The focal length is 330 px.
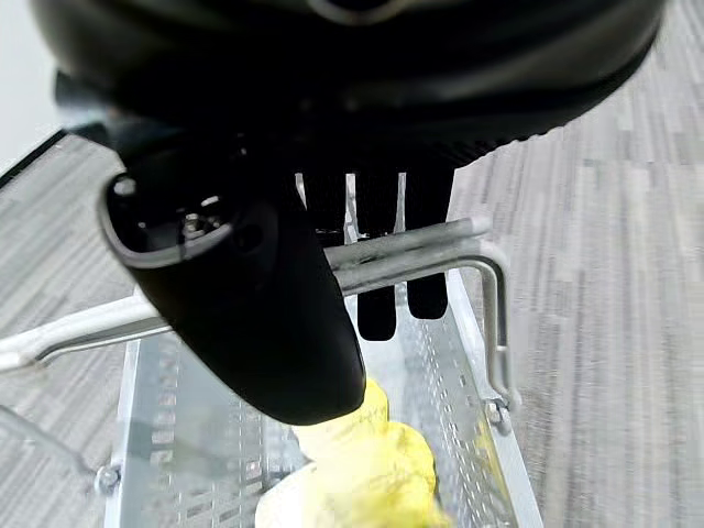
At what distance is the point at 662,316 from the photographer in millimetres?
590

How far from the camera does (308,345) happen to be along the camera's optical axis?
79mm

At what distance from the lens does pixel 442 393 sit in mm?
297

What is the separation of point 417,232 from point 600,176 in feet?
3.162

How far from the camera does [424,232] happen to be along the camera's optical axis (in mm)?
101

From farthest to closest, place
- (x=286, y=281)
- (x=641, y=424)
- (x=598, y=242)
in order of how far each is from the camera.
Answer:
(x=598, y=242) > (x=641, y=424) > (x=286, y=281)

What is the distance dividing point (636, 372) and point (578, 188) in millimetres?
469

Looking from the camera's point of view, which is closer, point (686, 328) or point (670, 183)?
point (686, 328)

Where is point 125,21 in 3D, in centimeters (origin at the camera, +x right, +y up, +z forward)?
(-3.0, 3.4, 4.4)

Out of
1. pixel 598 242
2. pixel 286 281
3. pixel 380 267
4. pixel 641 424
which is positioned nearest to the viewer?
pixel 286 281

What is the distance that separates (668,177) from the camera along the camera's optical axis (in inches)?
30.41

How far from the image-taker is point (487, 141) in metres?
0.066

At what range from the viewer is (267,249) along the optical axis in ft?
0.208

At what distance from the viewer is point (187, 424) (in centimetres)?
26.9

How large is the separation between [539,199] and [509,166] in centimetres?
15.3

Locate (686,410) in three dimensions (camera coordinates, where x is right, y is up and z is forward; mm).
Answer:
(514, -209, 501)

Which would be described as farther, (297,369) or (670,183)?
(670,183)

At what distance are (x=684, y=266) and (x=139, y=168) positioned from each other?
889 mm

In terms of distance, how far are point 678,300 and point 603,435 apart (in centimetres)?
30.0

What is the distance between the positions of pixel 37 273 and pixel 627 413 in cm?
164.1

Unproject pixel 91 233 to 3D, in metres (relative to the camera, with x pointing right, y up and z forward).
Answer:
(-0.950, 0.149, 1.212)

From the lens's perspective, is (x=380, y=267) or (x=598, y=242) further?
(x=598, y=242)

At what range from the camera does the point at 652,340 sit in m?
0.570
